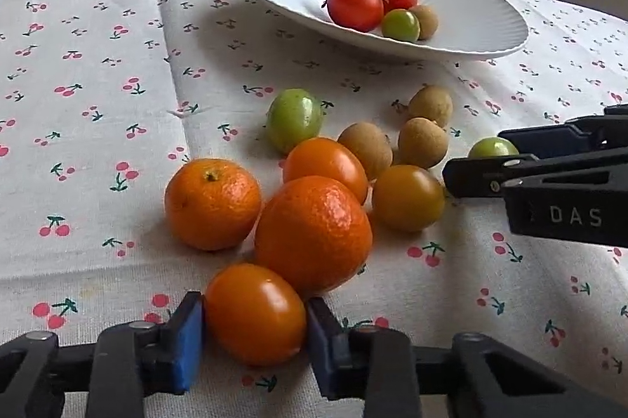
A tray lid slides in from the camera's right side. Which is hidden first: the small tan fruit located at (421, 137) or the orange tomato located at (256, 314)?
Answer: the small tan fruit
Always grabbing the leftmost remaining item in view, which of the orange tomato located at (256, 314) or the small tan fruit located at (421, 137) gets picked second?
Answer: the small tan fruit
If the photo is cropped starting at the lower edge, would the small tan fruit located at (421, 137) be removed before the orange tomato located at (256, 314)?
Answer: no
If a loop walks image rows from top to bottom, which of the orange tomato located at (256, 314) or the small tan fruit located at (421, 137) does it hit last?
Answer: the orange tomato
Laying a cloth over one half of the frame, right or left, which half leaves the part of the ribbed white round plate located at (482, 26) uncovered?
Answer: left
